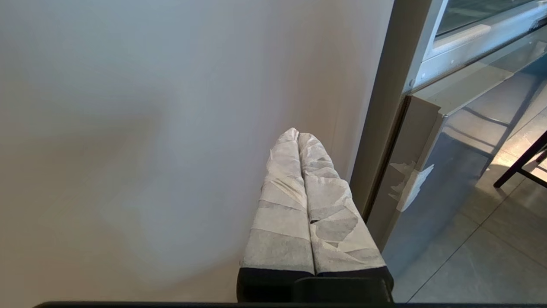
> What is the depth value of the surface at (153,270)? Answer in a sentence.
The range from the camera to the surface at (153,270) is 12.1 inches.
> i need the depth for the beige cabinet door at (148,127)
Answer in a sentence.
Relative to the camera, the beige cabinet door at (148,127) sits at a depth of 8.4 inches.
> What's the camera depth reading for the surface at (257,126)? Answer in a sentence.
Seen from the camera, the surface at (257,126) lies at a depth of 11.0 inches.
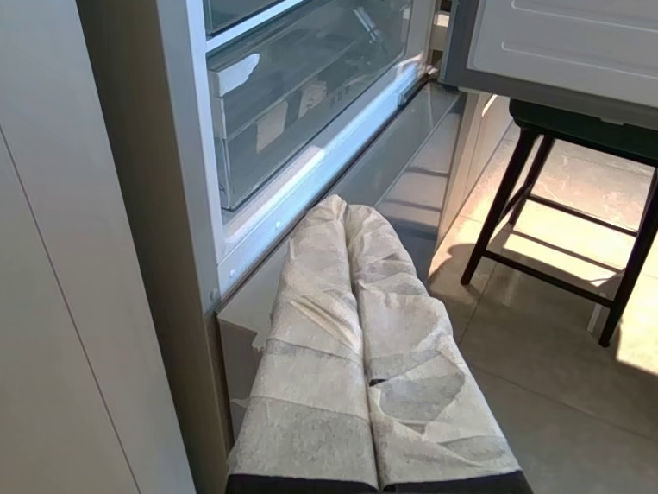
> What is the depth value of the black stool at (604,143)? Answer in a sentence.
The range from the camera to the black stool at (604,143) is 48.0 inches.
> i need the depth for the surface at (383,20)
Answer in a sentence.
Relative to the camera, the surface at (383,20) sits at a depth of 28.1 inches.
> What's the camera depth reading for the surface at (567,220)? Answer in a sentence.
Seen from the camera, the surface at (567,220) lies at a depth of 72.6 inches.
